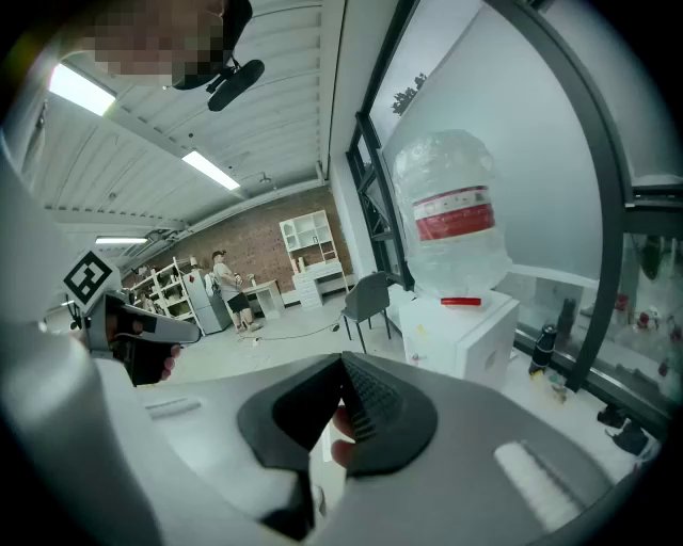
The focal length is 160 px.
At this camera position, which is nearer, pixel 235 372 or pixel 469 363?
pixel 469 363

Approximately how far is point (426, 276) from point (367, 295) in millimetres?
934

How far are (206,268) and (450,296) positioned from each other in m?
4.947

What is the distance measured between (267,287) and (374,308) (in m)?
2.606

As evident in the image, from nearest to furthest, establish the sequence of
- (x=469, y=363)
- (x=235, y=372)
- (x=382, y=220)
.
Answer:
(x=469, y=363)
(x=235, y=372)
(x=382, y=220)

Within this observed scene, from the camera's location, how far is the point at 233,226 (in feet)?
11.481

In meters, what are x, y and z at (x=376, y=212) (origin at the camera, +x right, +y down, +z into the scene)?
(0.654, -1.022, 2.610)

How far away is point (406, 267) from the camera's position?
1.789 metres

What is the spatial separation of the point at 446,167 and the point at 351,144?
8.816 feet

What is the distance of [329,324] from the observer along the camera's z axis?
2452mm

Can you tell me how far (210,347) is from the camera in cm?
252.1

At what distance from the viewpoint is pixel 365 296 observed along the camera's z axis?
133.4cm

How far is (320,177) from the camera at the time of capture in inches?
129.70

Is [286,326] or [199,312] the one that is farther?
[199,312]

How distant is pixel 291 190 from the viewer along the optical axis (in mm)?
3270

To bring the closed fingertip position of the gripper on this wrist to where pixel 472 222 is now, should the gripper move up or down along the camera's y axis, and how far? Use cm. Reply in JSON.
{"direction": "up", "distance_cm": 16.4}

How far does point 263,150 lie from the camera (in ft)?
6.864

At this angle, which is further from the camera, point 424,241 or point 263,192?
point 263,192

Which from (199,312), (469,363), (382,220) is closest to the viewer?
(469,363)

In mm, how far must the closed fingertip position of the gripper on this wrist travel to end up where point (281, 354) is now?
2213

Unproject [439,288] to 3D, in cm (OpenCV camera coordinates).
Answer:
(28.2, 4.6, 40.2)

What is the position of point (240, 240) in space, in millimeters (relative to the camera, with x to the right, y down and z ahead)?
(-2415, -788, 3577)

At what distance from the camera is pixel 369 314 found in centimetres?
142.6

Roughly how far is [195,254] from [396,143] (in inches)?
195.68

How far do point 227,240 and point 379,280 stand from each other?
392.1 cm

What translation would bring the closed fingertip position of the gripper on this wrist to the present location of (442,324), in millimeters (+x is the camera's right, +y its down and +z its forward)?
(289, 89, 269)

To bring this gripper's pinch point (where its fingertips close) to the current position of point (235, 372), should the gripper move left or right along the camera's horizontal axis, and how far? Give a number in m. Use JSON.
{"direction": "left", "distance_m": 1.310}
